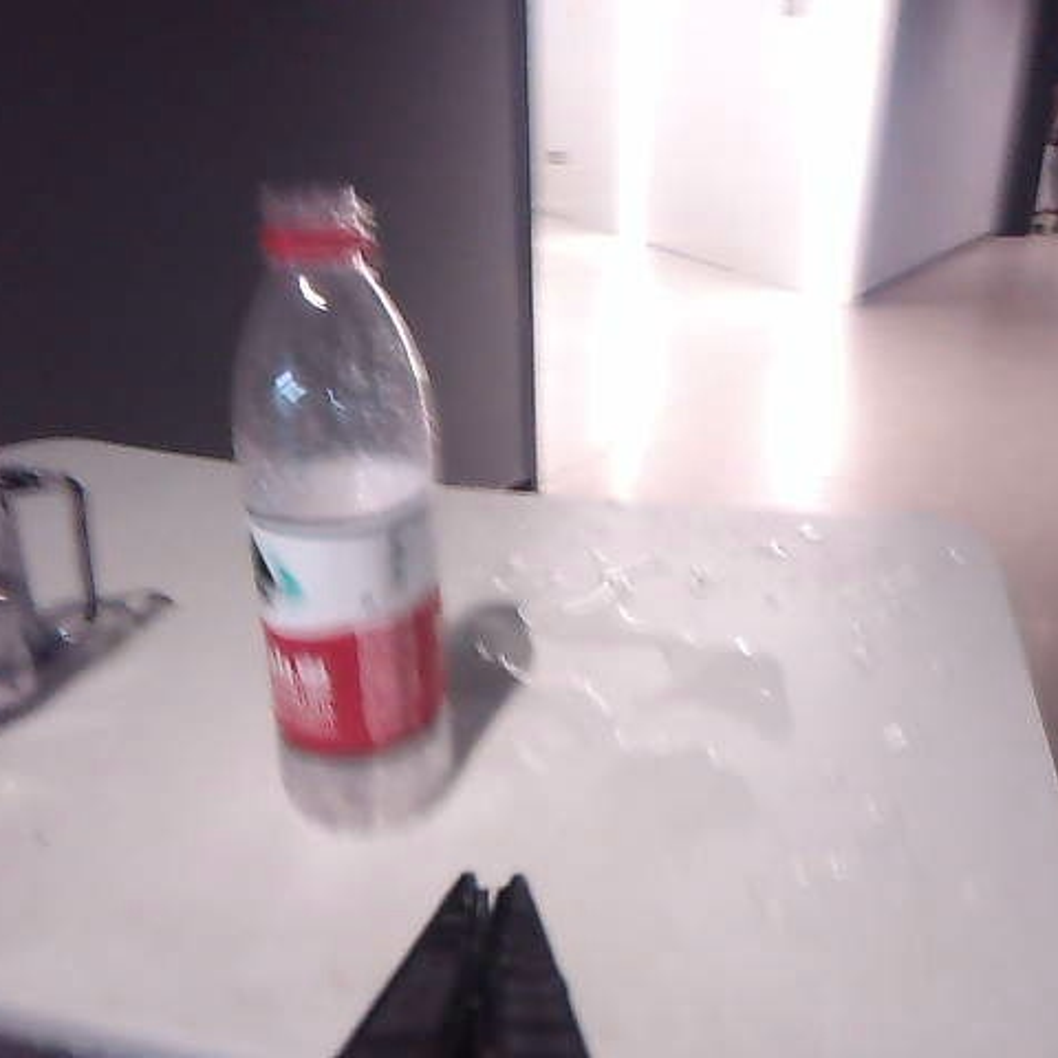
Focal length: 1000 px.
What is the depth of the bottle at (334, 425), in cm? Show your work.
True size ~ 19.0 cm
Edge pixels: (326, 191), (346, 757)
Size in the image = sqrt((346 - 326)**2 + (757 - 191)**2) = 566 px
Depth = focal length * true size / size in the image = 1000 * 19.0 / 566 = 33.6 cm
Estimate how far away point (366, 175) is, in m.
1.898
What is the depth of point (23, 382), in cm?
139.0
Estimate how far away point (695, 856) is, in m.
0.363
